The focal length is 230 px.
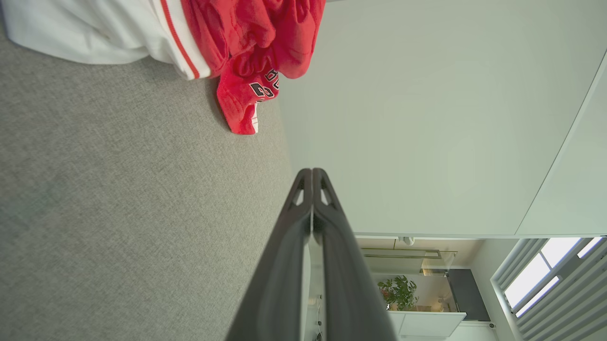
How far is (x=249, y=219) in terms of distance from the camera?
273 millimetres

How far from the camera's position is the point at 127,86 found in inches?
5.19

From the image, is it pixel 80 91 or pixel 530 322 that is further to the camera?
pixel 530 322

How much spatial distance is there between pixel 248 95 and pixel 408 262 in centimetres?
458.0

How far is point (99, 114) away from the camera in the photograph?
0.119 m

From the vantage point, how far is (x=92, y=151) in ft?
0.385

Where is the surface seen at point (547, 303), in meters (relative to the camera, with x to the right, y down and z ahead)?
(2.691, 1.540, 2.376)

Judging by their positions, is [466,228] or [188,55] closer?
[188,55]

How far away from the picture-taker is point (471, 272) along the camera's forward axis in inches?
151.33

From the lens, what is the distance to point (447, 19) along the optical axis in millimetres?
545

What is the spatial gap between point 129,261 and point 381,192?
0.877 meters

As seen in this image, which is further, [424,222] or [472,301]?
[472,301]

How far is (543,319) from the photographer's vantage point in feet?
7.890

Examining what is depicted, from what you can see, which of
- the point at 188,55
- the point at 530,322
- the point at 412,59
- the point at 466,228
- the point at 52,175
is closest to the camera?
the point at 52,175

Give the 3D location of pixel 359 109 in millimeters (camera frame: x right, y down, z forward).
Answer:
(174, -172, 729)

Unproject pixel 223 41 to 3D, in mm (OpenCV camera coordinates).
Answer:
(-53, -80, 150)

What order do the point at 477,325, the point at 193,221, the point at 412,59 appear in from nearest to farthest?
1. the point at 193,221
2. the point at 412,59
3. the point at 477,325

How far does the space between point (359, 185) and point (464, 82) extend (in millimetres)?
475

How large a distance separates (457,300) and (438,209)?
12.495 ft

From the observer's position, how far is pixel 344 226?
7.7 centimetres

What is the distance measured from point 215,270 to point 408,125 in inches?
27.67

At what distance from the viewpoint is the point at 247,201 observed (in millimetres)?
270

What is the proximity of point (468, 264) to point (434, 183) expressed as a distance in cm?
420.1
